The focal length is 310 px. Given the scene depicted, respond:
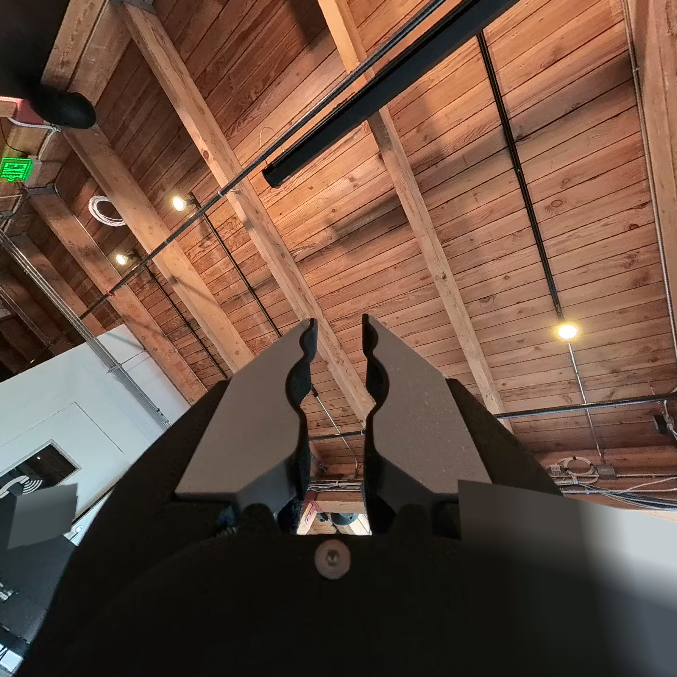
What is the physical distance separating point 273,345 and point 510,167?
2.380 meters

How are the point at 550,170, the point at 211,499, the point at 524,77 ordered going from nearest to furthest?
the point at 211,499, the point at 524,77, the point at 550,170

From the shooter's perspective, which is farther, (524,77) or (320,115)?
(320,115)

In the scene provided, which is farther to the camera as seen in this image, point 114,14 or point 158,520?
point 114,14

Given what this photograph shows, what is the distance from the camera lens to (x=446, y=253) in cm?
232.2

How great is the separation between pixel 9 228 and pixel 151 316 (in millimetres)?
1965

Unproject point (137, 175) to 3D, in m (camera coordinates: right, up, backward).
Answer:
(-1.986, 1.600, -3.083)

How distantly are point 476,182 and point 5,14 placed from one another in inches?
118.89

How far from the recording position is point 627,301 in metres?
2.023

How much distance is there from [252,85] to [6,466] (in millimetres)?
4330

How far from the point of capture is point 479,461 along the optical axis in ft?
0.225

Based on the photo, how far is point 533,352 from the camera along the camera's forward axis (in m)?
2.428

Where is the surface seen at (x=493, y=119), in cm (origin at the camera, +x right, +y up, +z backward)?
(92.8, 130.7, -185.5)

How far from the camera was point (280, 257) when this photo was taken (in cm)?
272.0

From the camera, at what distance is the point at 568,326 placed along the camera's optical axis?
2.016m

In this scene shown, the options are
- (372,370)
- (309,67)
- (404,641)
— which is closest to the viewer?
(404,641)

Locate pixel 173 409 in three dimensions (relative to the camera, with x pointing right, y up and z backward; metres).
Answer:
(-2.461, -1.068, -4.541)

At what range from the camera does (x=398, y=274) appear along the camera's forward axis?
254.5 cm

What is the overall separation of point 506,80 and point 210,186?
2371 millimetres

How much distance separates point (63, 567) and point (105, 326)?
167.94 inches

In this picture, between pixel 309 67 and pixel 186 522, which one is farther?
pixel 309 67

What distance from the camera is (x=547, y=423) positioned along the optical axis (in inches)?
105.26

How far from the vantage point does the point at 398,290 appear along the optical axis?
8.564ft
